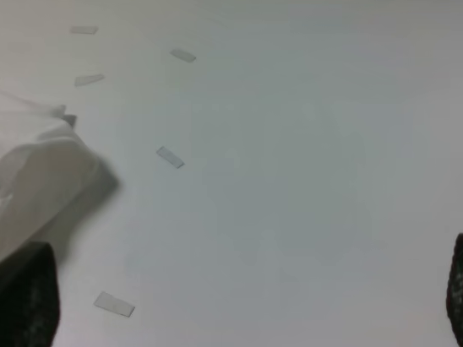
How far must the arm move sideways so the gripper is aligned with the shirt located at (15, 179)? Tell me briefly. Probably 6.1 inches to the left.
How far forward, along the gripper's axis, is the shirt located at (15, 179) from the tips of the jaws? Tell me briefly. Estimated 8.8 inches.
